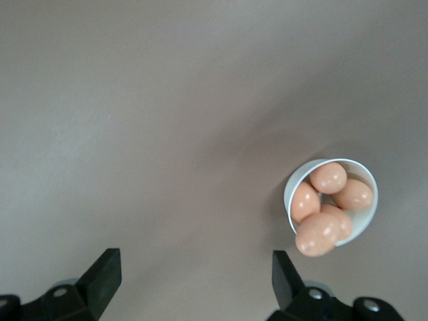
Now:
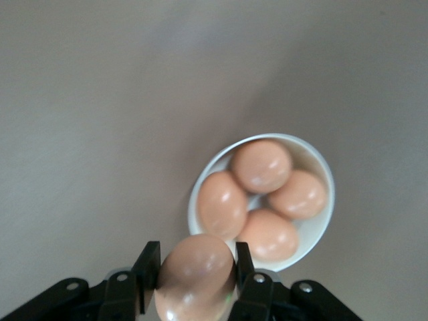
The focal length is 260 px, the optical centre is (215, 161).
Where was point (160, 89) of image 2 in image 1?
[281, 116]
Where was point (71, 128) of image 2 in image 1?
[222, 129]
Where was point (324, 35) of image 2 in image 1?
[388, 102]
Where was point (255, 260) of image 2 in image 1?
[318, 236]
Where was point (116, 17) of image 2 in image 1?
[269, 68]
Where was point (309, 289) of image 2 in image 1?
on the gripper
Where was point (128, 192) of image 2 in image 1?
[242, 177]
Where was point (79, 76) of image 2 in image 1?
[237, 99]
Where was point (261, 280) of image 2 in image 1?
on the gripper
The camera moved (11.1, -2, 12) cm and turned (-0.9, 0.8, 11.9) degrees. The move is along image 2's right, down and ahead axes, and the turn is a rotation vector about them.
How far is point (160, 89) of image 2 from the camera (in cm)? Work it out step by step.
Same point in image 1: (281, 116)
Lens distortion: small
Without the rotation = (281, 116) rotated by (0.9, -0.8, -11.9) degrees = (266, 100)
Disparity in x = 266 - 160 = 106 px
Pixels from centre = 266 - 215 = 51 px
Depth = (focal length × move right - pixels from centre × move ahead) / disparity = (260 × 11.1 - 51 × 12) / 106 = (2886 - 612) / 106 = 2274 / 106 = 21.5 cm
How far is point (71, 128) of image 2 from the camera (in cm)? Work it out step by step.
Same point in image 1: (222, 129)
Lens distortion: small
Without the rotation = (222, 129) rotated by (0.9, -0.8, -11.9) degrees = (211, 124)
Disparity in x = 211 - 71 = 140 px
Pixels from centre = 211 - 215 = -4 px
Depth = (focal length × move right - pixels from centre × move ahead) / disparity = (260 × 11.1 - (-4) × 12) / 140 = (2886 - (-48)) / 140 = 2934 / 140 = 21.0 cm
